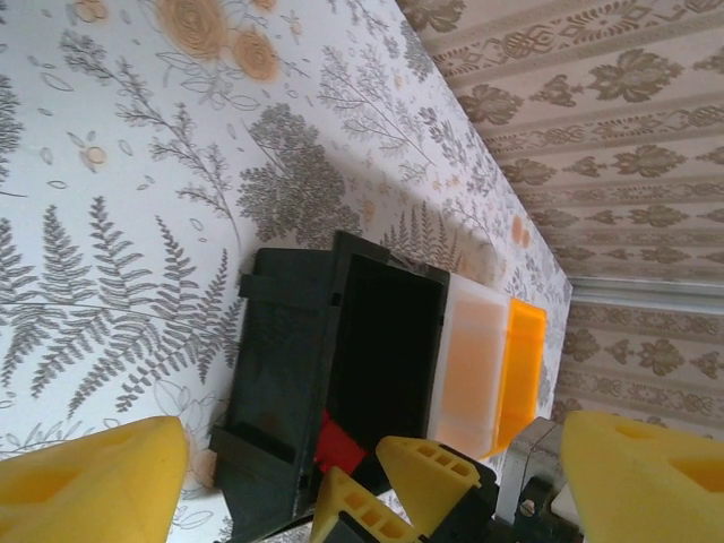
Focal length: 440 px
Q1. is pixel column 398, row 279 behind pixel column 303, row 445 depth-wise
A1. Yes.

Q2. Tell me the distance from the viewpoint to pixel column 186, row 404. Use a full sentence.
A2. The distance between the camera and pixel column 186, row 404 comes out to 0.245 metres.

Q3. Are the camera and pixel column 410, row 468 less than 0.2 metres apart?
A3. No.

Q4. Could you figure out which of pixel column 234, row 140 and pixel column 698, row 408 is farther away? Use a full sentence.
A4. Between pixel column 234, row 140 and pixel column 698, row 408, the greater distance from the camera belongs to pixel column 698, row 408.

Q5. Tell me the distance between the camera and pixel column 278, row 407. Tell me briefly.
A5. The depth of pixel column 278, row 407 is 0.235 metres.

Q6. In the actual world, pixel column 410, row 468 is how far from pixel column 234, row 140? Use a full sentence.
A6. distance from pixel column 410, row 468 to pixel column 234, row 140 is roughly 0.222 metres

